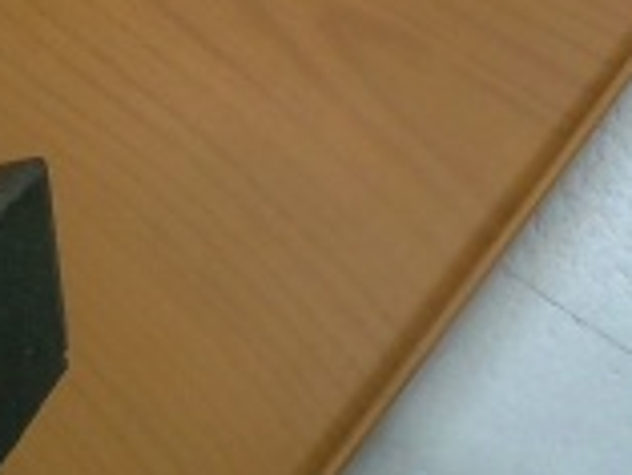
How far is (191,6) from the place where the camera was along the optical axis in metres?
0.227

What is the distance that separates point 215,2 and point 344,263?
0.269 feet

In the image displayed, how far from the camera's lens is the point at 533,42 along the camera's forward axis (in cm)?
20.9

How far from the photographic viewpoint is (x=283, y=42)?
0.718ft

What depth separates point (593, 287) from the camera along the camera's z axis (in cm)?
18.6

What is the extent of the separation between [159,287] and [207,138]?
0.125ft

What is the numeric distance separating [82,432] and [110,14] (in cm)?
10.8

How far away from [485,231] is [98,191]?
90 mm

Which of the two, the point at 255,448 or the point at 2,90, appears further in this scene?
the point at 2,90

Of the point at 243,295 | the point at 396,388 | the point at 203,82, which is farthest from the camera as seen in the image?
the point at 203,82

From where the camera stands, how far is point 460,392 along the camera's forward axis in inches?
7.16

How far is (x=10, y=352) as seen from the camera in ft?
0.275

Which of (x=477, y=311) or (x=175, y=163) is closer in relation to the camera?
(x=477, y=311)

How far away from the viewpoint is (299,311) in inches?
7.48

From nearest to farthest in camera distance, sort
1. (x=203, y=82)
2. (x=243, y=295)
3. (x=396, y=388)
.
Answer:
1. (x=396, y=388)
2. (x=243, y=295)
3. (x=203, y=82)

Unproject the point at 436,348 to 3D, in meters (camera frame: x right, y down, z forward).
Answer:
(0.026, 0.023, 0.187)

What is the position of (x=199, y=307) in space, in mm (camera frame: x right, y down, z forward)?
(-25, 15, 194)

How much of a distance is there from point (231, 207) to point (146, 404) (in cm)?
4.6

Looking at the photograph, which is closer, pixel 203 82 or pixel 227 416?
pixel 227 416

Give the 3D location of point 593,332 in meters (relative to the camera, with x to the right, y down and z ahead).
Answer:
(0.058, 0.020, 0.183)

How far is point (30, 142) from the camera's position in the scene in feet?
0.712

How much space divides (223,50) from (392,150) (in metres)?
0.053

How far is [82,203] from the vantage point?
20.8 centimetres
